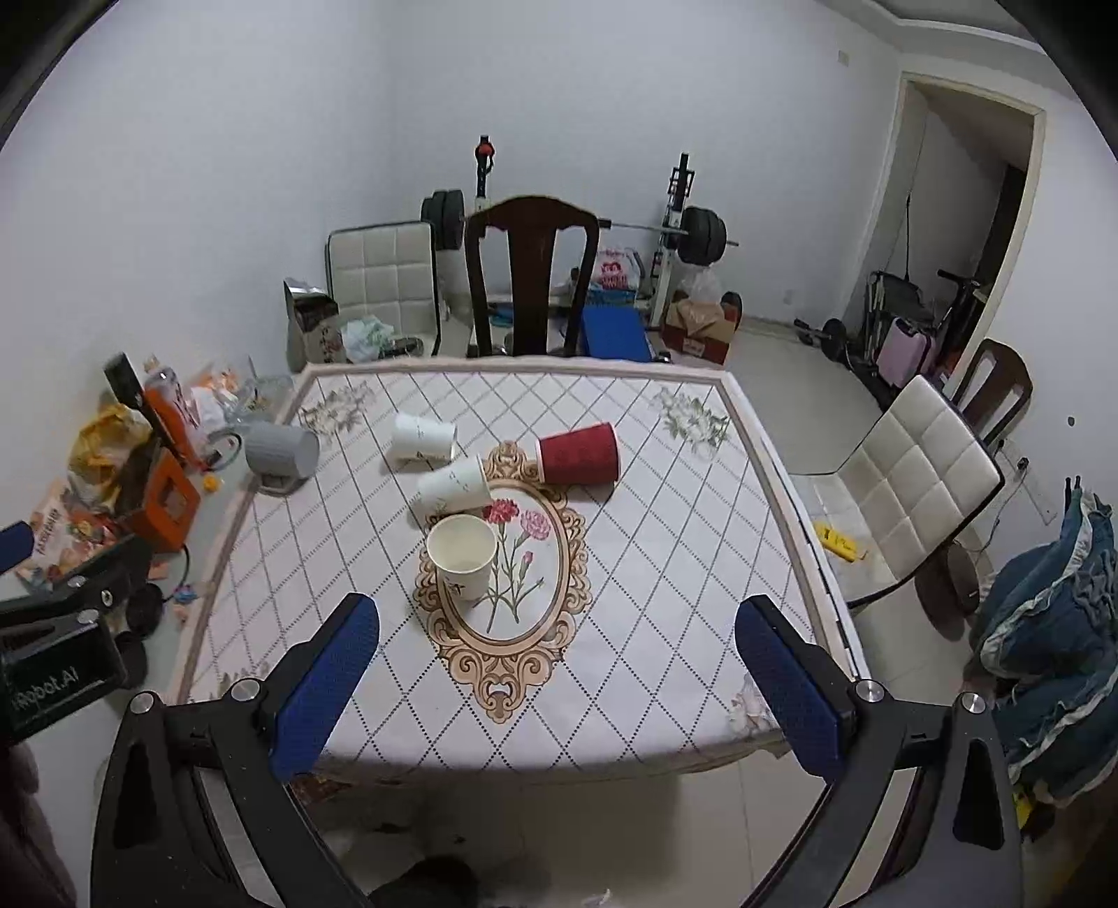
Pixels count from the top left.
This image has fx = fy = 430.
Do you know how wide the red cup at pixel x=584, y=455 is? 74 millimeters
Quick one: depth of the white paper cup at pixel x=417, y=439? 595 millimeters
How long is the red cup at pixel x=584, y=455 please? 108 millimeters
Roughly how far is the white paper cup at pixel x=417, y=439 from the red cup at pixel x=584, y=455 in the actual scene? 238 millimeters
